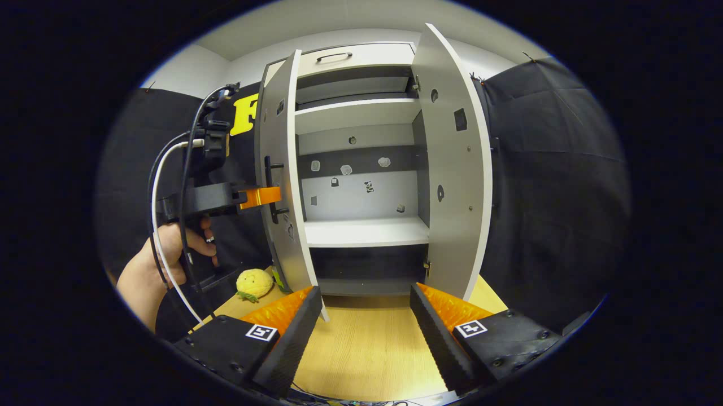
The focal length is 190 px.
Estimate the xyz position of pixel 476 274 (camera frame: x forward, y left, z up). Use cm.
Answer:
(22.2, -17.6, -11.9)

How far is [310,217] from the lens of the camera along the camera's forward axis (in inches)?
31.39

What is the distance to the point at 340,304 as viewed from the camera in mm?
598

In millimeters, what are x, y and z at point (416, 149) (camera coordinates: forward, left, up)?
(653, -209, 257)

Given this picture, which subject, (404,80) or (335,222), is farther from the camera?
(335,222)

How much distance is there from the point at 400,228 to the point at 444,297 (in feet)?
1.63

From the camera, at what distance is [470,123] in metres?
0.19

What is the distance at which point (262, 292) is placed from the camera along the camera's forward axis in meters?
0.60

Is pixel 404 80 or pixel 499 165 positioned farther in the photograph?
pixel 499 165

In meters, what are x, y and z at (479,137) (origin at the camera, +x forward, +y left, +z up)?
(0.181, -0.151, 0.102)

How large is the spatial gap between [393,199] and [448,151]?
0.45 m

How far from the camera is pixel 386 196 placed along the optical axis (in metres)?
0.74

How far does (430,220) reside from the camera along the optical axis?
460 mm

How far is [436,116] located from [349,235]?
46.7 centimetres

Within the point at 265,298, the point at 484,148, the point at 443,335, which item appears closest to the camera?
the point at 443,335

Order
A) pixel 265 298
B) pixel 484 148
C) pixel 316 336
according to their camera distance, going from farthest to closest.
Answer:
pixel 265 298
pixel 316 336
pixel 484 148

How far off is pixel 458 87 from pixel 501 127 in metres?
0.91

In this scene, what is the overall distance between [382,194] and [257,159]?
0.49 meters

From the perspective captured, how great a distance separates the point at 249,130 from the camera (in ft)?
2.55

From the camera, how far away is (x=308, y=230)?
0.66 metres

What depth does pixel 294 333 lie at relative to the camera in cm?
7.4

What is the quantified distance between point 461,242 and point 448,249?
69 millimetres
